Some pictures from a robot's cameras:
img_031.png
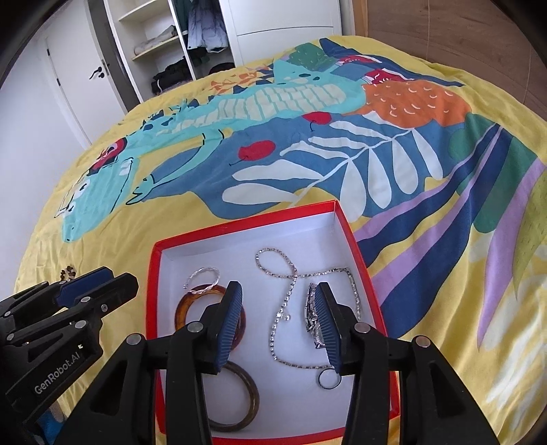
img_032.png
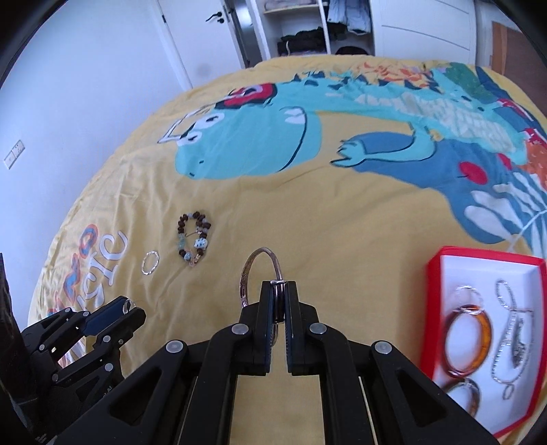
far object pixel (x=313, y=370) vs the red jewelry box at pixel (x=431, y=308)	red jewelry box at pixel (x=431, y=308)
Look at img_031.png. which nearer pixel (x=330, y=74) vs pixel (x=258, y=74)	pixel (x=330, y=74)
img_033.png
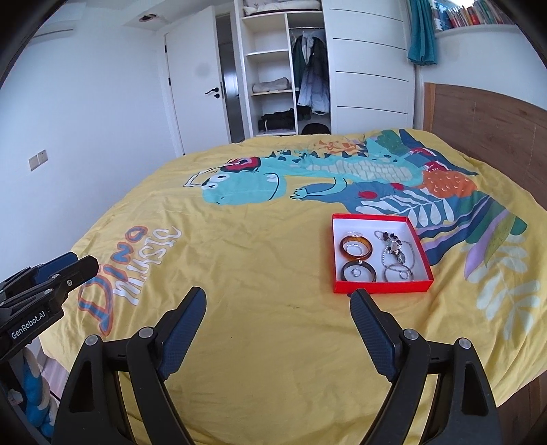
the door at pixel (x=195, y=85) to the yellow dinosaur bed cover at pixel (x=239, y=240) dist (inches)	80.2
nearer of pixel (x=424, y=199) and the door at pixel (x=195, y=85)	pixel (x=424, y=199)
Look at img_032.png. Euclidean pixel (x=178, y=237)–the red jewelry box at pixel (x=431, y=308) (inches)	12.4
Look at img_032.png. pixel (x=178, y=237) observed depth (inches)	10.8
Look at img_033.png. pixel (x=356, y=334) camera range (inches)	11.6
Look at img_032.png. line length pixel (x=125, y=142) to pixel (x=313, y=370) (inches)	39.3
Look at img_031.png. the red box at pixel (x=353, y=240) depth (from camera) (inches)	7.0
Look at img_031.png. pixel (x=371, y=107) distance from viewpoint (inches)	13.7
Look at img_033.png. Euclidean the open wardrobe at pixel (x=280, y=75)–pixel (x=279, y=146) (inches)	47.1
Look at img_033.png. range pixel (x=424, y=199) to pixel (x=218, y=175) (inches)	32.4
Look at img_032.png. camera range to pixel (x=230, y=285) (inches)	8.8
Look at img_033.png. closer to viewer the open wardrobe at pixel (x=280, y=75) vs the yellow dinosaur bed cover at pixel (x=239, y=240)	yellow dinosaur bed cover
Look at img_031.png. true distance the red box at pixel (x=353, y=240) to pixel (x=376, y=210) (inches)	2.8
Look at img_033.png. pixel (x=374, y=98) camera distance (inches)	51.2
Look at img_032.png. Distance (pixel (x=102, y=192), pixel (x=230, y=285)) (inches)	20.6
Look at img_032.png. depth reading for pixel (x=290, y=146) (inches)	13.0
